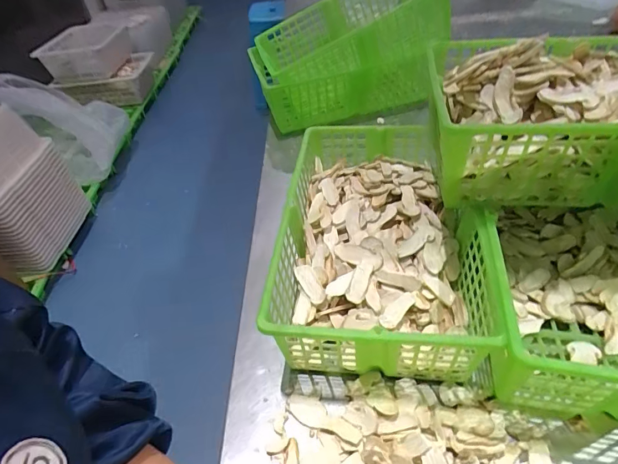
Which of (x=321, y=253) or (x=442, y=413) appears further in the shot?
(x=321, y=253)

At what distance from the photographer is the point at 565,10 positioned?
1.166 metres

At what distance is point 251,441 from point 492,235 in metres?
0.308

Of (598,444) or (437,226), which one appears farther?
(437,226)

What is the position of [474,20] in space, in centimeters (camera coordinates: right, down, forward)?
(46.4, -59.4, 113.7)

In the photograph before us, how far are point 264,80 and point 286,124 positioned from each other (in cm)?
12.6

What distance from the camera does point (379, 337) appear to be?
1.112 ft

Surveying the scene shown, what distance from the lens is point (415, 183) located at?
1.723 ft

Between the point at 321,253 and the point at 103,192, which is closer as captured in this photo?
the point at 321,253

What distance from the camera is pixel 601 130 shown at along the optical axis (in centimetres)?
35.0

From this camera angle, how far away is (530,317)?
0.432m

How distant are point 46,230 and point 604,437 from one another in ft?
5.714

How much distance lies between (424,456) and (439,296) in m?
0.156

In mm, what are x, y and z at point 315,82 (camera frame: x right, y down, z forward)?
(12, -266, 720)

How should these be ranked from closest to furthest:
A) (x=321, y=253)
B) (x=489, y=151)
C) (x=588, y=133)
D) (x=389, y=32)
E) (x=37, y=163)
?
1. (x=588, y=133)
2. (x=489, y=151)
3. (x=321, y=253)
4. (x=389, y=32)
5. (x=37, y=163)

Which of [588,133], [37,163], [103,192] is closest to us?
[588,133]

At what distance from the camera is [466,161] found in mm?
387

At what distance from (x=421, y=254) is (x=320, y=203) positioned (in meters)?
0.142

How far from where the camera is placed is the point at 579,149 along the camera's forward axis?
14.38 inches

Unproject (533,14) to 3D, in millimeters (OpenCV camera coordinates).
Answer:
(634, -612, 1139)

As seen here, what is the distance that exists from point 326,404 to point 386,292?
0.130m

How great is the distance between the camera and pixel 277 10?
2220 millimetres

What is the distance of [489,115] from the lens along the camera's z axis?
397 millimetres
